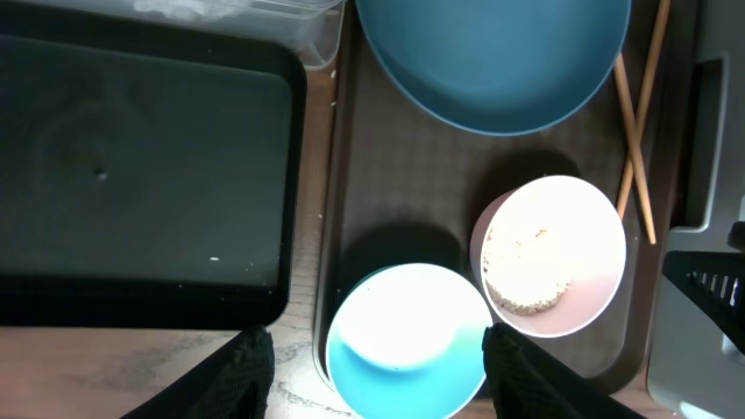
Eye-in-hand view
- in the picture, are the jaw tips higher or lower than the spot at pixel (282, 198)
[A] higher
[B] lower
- B
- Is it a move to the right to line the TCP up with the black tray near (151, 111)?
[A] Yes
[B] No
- B
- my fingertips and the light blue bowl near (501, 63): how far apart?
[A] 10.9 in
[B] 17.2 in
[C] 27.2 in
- A
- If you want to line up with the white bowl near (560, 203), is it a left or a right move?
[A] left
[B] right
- B
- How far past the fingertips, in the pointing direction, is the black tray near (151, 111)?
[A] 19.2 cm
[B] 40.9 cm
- A
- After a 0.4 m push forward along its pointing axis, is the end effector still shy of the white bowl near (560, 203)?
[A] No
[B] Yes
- A
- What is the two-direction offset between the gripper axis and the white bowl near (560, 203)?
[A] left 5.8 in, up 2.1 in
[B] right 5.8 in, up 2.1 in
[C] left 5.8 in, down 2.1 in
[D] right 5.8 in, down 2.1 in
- D
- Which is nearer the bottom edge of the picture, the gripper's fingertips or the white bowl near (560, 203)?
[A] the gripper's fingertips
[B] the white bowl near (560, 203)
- A
